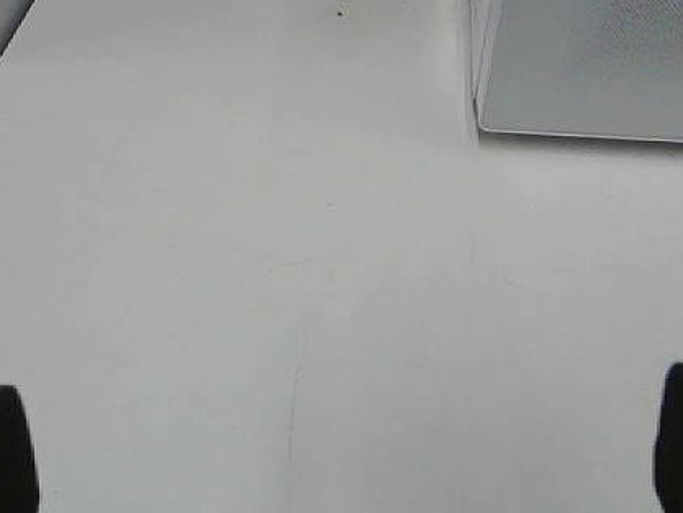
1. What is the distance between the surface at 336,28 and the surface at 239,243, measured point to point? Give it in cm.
23 cm
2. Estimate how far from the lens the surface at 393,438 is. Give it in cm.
40 cm
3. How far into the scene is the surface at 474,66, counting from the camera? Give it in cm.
56 cm
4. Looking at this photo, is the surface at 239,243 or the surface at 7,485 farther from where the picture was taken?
The surface at 239,243
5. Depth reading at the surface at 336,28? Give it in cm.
62 cm
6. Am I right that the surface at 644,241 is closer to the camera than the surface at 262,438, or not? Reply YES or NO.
NO
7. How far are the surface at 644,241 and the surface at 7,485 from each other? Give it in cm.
43 cm
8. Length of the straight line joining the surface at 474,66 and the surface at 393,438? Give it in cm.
28 cm
